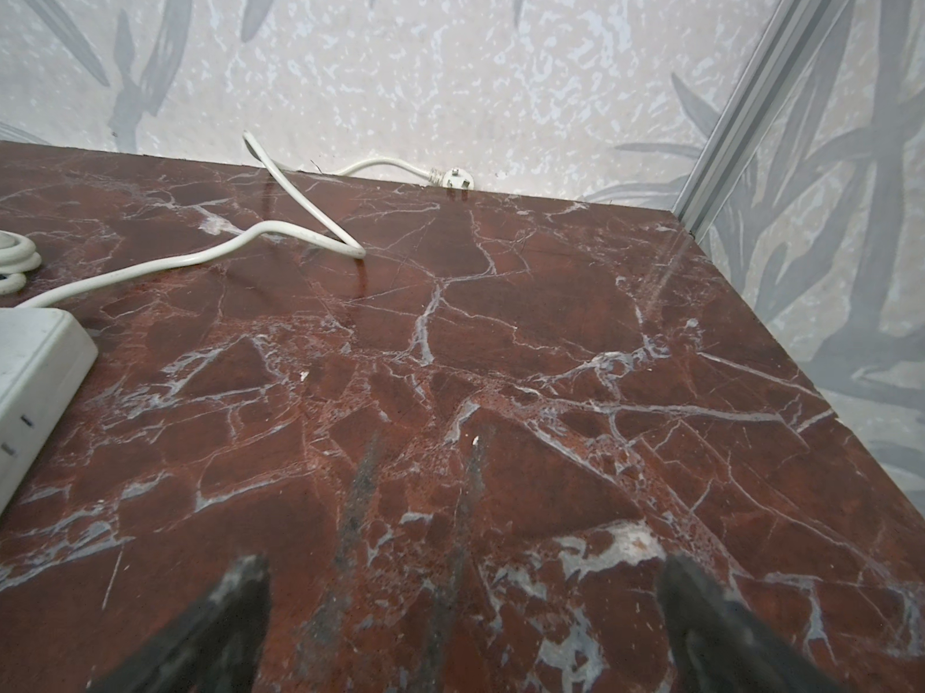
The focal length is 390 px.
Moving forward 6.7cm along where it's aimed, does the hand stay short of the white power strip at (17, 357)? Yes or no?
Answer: yes
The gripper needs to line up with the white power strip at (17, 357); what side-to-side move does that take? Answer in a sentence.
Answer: Centering the tool tip on the white power strip at (17, 357) calls for a sideways translation of 18.8cm left.
